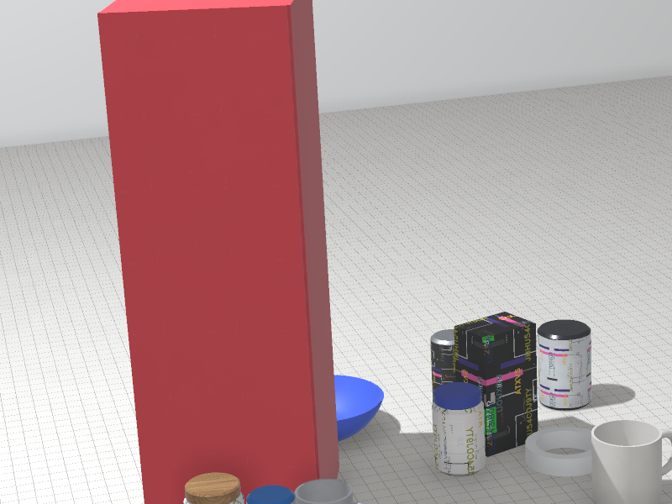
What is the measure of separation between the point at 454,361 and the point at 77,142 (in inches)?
80.58

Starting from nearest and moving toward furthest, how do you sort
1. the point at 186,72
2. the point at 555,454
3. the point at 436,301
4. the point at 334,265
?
the point at 186,72 → the point at 555,454 → the point at 436,301 → the point at 334,265

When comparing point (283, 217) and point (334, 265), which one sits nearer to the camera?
point (283, 217)

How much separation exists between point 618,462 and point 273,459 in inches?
16.26

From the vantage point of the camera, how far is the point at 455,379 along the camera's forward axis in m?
2.234

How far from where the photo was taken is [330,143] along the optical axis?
12.863 ft

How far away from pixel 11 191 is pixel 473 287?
124.4 centimetres

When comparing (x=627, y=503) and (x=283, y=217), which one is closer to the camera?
(x=283, y=217)

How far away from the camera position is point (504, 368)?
7.107ft

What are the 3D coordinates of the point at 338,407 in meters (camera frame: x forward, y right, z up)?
(2.338, 0.004, -0.217)

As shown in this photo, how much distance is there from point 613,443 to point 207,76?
69.5cm

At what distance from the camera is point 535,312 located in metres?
2.715

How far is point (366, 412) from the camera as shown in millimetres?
2222

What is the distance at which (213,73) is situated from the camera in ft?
5.916

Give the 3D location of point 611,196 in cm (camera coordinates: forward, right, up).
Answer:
(335.3, 55.1, 11.2)

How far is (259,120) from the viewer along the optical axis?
1.814 m

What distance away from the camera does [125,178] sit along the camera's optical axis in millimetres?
1846
